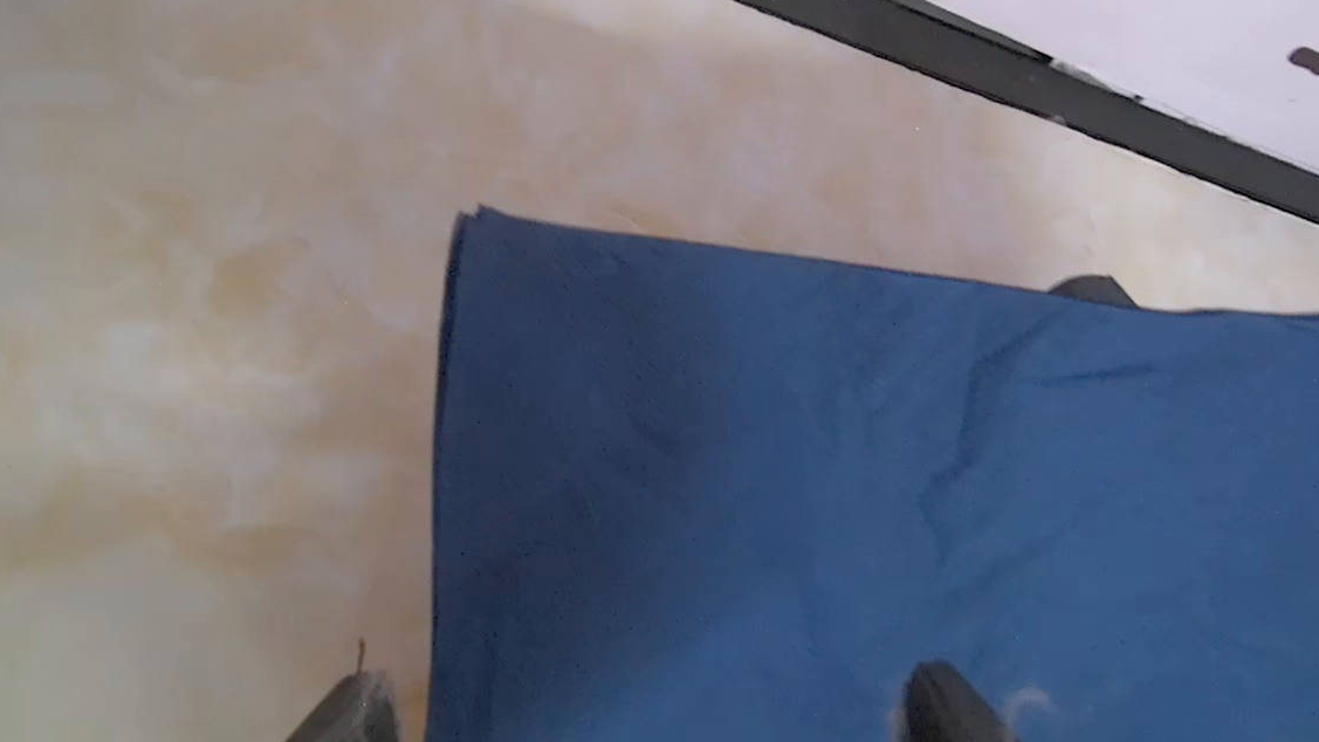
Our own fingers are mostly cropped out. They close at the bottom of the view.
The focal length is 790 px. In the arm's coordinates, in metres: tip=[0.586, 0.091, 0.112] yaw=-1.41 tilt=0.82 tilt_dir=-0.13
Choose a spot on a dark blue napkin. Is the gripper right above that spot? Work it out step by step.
Dark blue napkin: at (789, 476)
Spot straight below the gripper: (517, 639)
Error right in the image ≈ 0.036 m
Error up in the image ≈ 0.030 m
Image right, in the arm's axes = (cos(yaw), sin(yaw)) = (cos(-1.41), sin(-1.41)) = (0.160, -0.987)
Image up, in the arm's axes = (-sin(yaw), cos(yaw)) = (0.987, 0.160)
Move = error right × image right + error up × image up = 0.036 × (0.160, -0.987) + 0.030 × (0.987, 0.160) = (0.035, -0.031) m
Goal = tip + move = (0.586, 0.091) + (0.035, -0.031) = (0.621, 0.060) m
Distance to move = √(0.035² + (-0.031)²) = 0.047 m
Lined up (within 0.02 m)? 0.047 ≥ 0.02, so no
